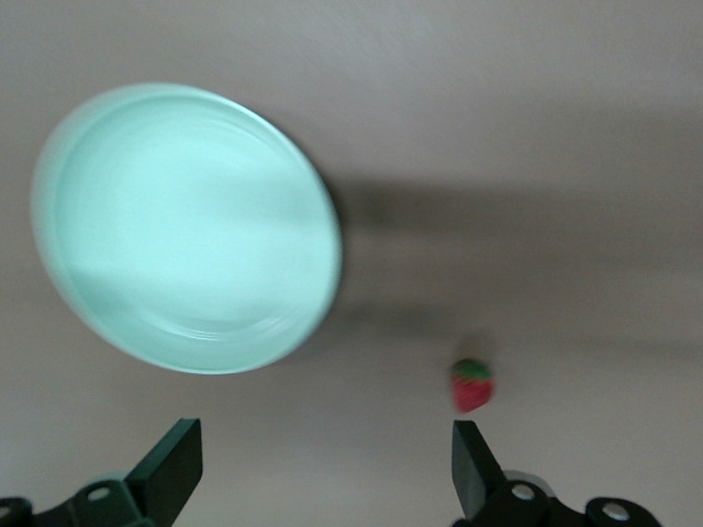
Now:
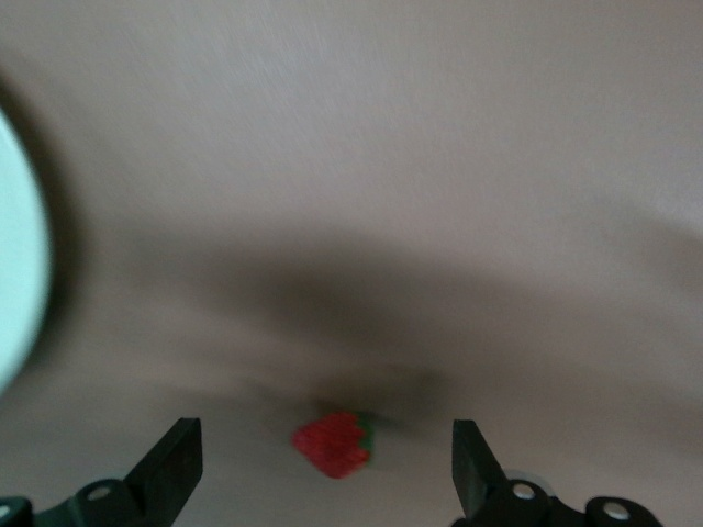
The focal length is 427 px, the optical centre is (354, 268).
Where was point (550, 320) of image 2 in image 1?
[686, 189]
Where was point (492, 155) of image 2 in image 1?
[616, 73]
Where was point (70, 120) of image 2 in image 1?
[320, 138]
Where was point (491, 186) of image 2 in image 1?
[618, 98]
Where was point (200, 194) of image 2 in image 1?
[407, 164]
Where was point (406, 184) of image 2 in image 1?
[550, 116]
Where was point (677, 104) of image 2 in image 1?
out of view
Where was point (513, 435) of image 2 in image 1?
[666, 284]
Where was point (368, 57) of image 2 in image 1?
[506, 32]
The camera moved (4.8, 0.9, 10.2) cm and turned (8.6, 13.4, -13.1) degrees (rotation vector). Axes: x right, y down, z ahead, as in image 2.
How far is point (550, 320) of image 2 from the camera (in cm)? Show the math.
Same point in image 1: (686, 189)
Lens distortion: small
With the camera's turn undone = (686, 189) rotated by (-8.6, -13.4, 13.1) degrees = (549, 316)
Disparity in y = 316 - 320 = -4 px, too small to triangulate
Estimated depth ≈ 22.6 cm
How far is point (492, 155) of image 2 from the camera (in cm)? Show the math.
Same point in image 1: (616, 73)
Lens distortion: small
With the camera's turn undone = (616, 73) rotated by (-8.6, -13.4, 13.1) degrees = (511, 205)
Disparity in y = 205 - 155 = 50 px
Pixels from centre = 205 - 268 = -63 px
Depth = (focal length · move down - pixels from centre · move ahead) / disparity = (427 · 0.9 - (-63) · 10.2) / 50 = (384.3 - (-642.6)) / 50 = 1026.9 / 50 = 20.5 cm
